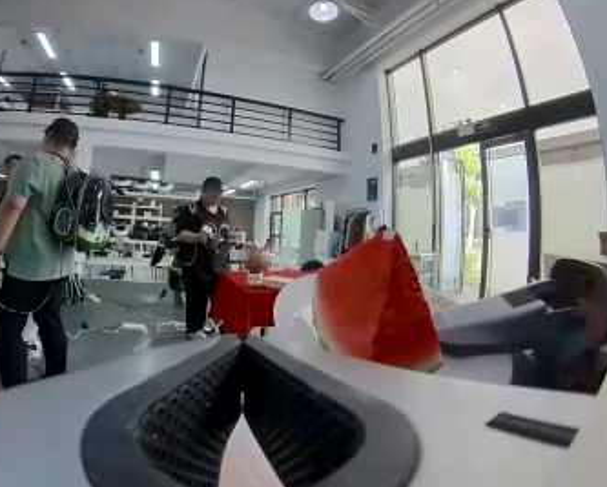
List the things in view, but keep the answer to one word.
People, backpack, railing, tablecloth, watermelon, door

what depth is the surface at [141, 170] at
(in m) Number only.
5.01

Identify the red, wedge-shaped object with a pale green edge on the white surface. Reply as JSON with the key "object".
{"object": "watermelon slice"}

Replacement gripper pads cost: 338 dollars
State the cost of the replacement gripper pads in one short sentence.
The replacement gripper pads cost 338 dollars.

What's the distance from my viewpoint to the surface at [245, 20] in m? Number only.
4.63

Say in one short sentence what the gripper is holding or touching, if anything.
The gripper doesn't appear to be holding anything.

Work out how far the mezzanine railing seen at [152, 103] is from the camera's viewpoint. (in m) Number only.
4.22

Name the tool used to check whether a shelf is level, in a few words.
A spirit level

